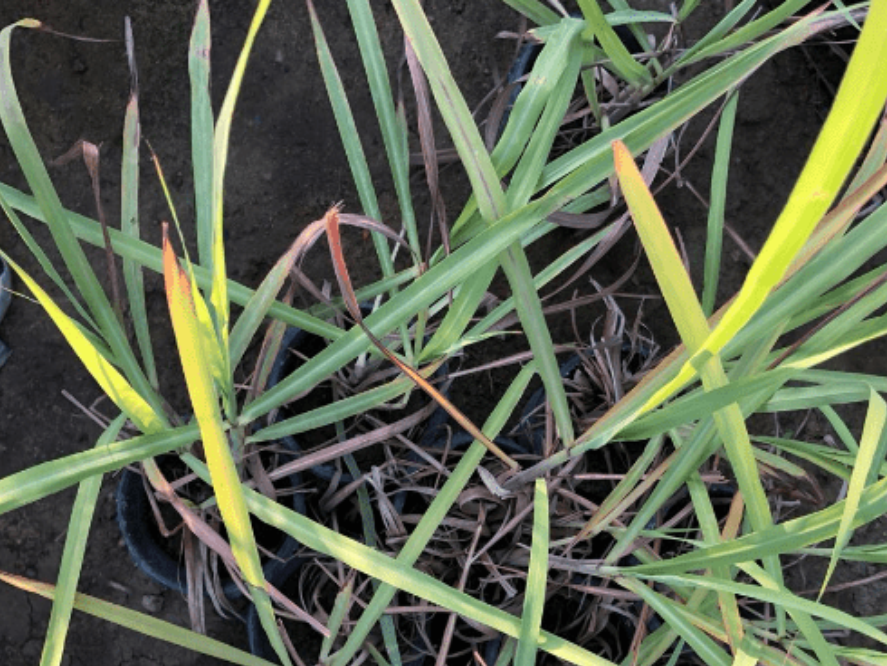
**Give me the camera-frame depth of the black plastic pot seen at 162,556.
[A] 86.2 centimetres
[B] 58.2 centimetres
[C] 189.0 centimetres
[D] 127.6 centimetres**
[A]

